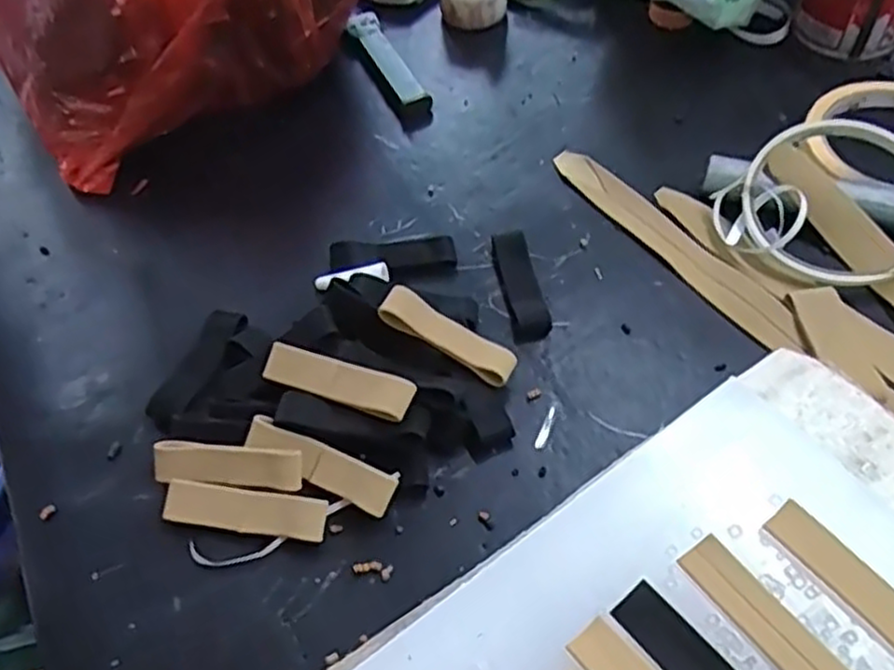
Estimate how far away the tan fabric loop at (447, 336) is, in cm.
31.2
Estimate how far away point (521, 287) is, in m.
0.347
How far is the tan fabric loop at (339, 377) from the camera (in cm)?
29.8
